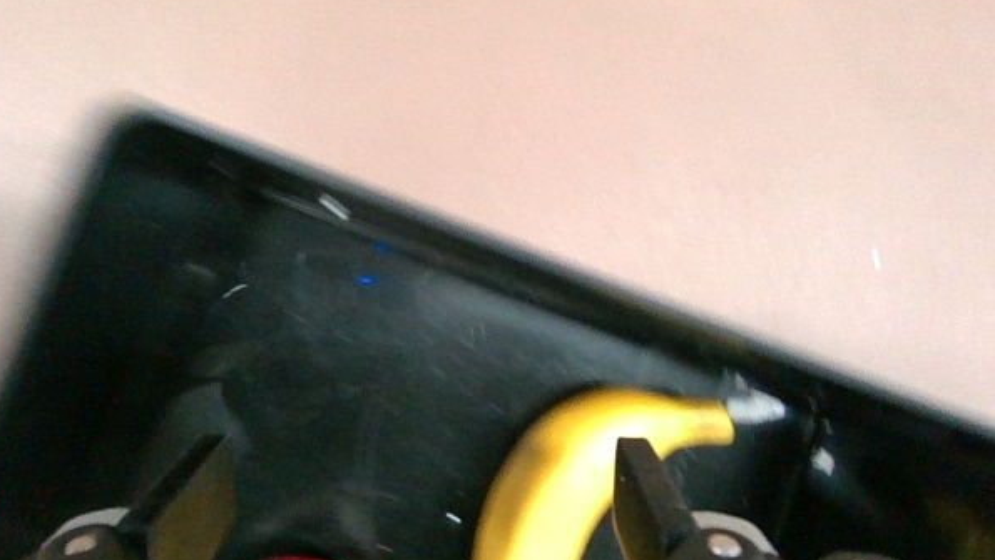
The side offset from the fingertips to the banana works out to 4.5 cm right.
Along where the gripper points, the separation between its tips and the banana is 9.5 cm.
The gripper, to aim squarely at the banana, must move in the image down.
